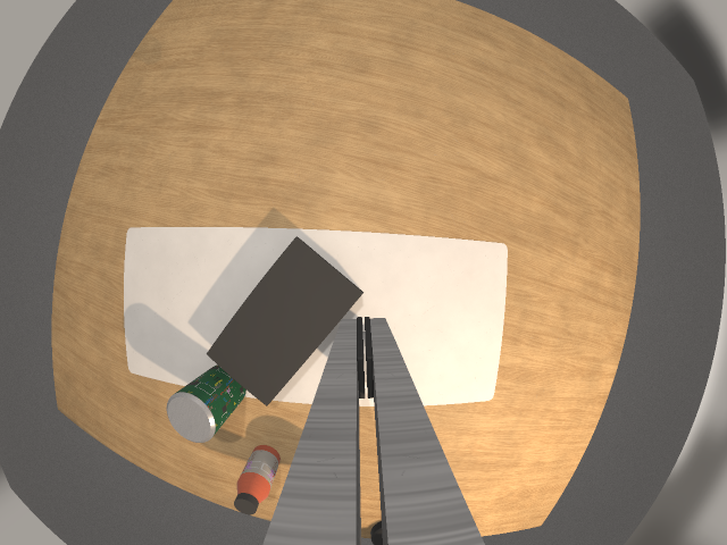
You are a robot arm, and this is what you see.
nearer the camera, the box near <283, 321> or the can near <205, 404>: The can
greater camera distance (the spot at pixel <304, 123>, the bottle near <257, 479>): The spot at pixel <304, 123>
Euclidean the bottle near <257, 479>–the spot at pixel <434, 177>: 0.485 m
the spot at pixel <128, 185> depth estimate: 0.365 m
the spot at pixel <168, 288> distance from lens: 0.369 m
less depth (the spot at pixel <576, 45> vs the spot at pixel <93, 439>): The spot at pixel <93, 439>
